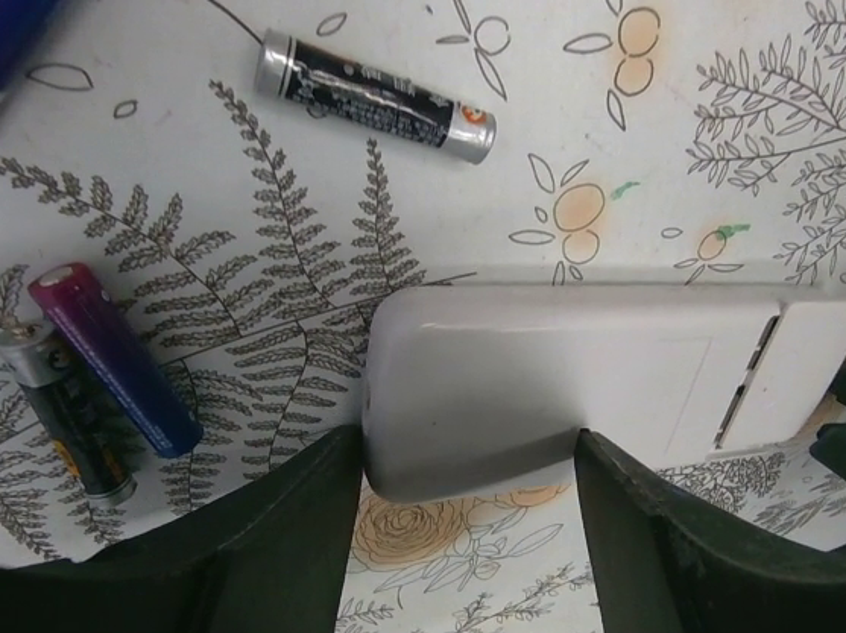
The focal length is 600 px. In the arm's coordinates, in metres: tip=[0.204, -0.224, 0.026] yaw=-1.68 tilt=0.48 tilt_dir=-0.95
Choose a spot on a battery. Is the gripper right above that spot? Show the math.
Battery: pixel (298, 72)
Going straight down, the gripper lands at: (468, 441)
Error right in the picture: about -0.029 m
Error up in the picture: about 0.084 m
Picture right, in the arm's axes = (cos(yaw), sin(yaw)) = (cos(-1.68), sin(-1.68)) = (-0.109, -0.994)
Picture up, in the arm's axes = (-sin(yaw), cos(yaw)) = (0.994, -0.109)
Move = error right * picture right + error up * picture up = -0.029 * (-0.109, -0.994) + 0.084 * (0.994, -0.109) = (0.087, 0.020) m
Target = tip + move = (0.204, -0.224) + (0.087, 0.020) = (0.291, -0.204) m
Length of the move = sqrt(0.087^2 + 0.020^2) = 0.089 m
Lined up (within 0.02 m)? 0.089 >= 0.02, so no
